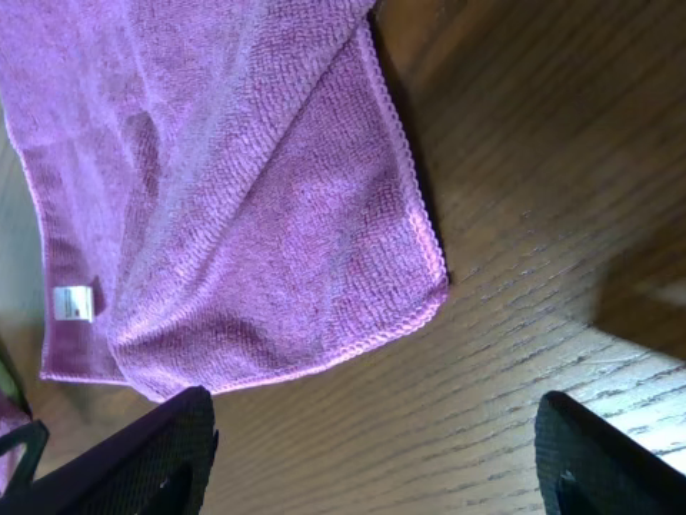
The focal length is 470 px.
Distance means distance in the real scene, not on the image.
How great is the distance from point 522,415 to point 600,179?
0.066m

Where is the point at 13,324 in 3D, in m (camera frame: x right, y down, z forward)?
(-0.301, 0.061, 0.440)

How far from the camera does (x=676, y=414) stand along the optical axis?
98mm

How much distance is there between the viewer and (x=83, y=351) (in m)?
0.280

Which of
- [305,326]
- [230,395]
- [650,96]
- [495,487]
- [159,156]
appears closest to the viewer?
[650,96]

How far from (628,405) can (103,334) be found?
267mm

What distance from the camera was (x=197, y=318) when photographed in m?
0.193

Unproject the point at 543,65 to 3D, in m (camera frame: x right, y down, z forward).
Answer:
(0.045, -0.043, 0.100)

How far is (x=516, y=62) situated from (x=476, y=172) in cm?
2.7

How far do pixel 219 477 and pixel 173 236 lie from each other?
0.146m

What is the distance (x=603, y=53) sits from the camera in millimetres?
92

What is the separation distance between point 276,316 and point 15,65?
23.2cm

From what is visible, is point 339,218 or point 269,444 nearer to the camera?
point 339,218

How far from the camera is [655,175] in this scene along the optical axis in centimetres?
9.1

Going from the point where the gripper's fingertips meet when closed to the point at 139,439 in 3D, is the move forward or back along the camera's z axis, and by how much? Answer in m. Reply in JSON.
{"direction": "back", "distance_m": 0.023}

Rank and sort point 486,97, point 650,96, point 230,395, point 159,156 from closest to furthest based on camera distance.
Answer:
1. point 650,96
2. point 486,97
3. point 159,156
4. point 230,395

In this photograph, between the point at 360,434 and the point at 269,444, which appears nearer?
the point at 360,434

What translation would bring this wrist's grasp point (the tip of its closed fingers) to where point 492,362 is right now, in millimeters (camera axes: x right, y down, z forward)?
(35, -5, 31)

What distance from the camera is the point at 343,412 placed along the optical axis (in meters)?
0.170

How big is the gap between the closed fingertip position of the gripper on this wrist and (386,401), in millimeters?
62

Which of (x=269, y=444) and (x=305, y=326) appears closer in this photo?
(x=305, y=326)

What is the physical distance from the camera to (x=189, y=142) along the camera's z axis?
17.5 centimetres

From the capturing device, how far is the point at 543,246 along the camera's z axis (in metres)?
0.109

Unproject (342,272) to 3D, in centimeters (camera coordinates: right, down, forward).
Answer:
(0.0, 0.5, 14.3)

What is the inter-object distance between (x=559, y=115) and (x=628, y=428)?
0.247 ft

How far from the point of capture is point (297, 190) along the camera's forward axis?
0.150 m

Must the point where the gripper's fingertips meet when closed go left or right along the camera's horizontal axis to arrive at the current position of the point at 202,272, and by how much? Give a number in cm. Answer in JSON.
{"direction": "left", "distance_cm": 5.8}
